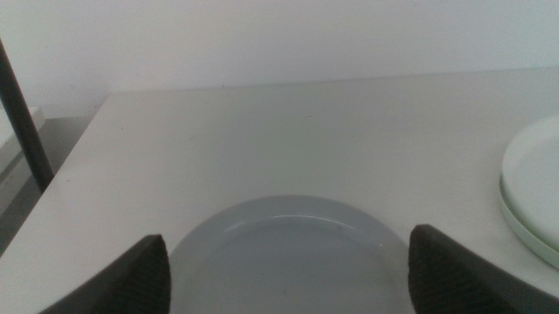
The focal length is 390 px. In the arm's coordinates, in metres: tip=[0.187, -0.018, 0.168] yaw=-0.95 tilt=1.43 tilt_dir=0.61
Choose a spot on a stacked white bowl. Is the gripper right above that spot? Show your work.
Stacked white bowl: at (534, 170)
Where the gripper would land: below the image
Error right in the image: about 0.253 m
Error up in the image: about 0.246 m
Image right, in the arm's axes = (cos(yaw), sin(yaw)) = (cos(-0.95), sin(-0.95)) = (0.582, -0.813)
Image up, in the arm's axes = (-sin(yaw), cos(yaw)) = (0.813, 0.582)
Move = error right * image right + error up * image up = 0.253 * (0.582, -0.813) + 0.246 * (0.813, 0.582) = (0.347, -0.063) m
New position = tip + move = (0.187, -0.018) + (0.347, -0.063) = (0.534, -0.081) m
Distance to move = sqrt(0.347^2 + (-0.063)^2) = 0.353 m
Lined up (within 0.02 m)? 0.353 >= 0.02, so no
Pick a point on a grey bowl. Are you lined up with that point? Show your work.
Grey bowl: at (288, 256)
Where the gripper would land: below the image
Error right in the image: about 0.003 m
Error up in the image: about 0.144 m
Image right, in the arm's axes = (cos(yaw), sin(yaw)) = (cos(-0.95), sin(-0.95)) = (0.582, -0.813)
Image up, in the arm's axes = (-sin(yaw), cos(yaw)) = (0.813, 0.582)
Move = error right * image right + error up * image up = 0.003 * (0.582, -0.813) + 0.144 * (0.813, 0.582) = (0.119, 0.081) m
New position = tip + move = (0.187, -0.018) + (0.119, 0.081) = (0.306, 0.063) m
Distance to move = sqrt(0.119^2 + 0.081^2) = 0.144 m
Lined up (within 0.02 m)? 0.144 >= 0.02, so no
